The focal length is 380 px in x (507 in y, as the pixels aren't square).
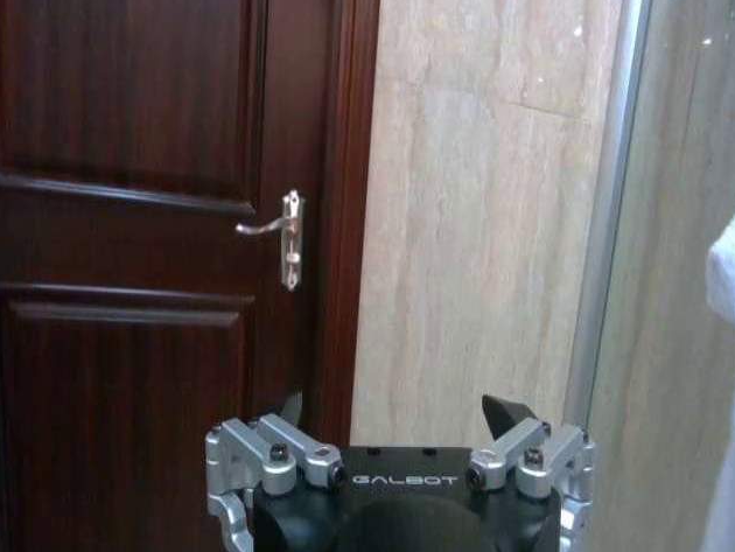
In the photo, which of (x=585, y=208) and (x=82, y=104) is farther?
(x=585, y=208)

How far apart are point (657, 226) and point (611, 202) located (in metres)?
0.162

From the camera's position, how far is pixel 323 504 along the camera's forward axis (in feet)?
0.393

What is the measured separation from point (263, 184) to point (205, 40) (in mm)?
215

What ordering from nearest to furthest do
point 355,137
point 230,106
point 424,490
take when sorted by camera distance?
point 424,490 < point 355,137 < point 230,106

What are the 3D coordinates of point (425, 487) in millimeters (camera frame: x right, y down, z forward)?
(19, 53, 125)

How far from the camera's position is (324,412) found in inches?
27.67

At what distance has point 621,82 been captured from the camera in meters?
0.758

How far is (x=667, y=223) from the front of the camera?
841 millimetres

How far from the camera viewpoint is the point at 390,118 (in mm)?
682

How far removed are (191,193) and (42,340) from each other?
1.094 ft

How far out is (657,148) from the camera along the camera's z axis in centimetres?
81.5

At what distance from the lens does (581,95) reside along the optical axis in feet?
2.497

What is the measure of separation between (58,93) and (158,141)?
0.159 metres

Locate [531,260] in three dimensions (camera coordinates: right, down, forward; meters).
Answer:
(0.344, -0.024, 0.784)

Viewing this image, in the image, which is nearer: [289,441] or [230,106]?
[289,441]

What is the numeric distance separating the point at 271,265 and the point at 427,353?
341mm

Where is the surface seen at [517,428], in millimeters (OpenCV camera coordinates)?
(57, 44, 142)

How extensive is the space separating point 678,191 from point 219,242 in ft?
3.280

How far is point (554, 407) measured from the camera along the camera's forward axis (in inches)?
33.32

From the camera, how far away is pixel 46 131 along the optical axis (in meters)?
0.654

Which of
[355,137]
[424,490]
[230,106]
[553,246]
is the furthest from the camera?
[553,246]
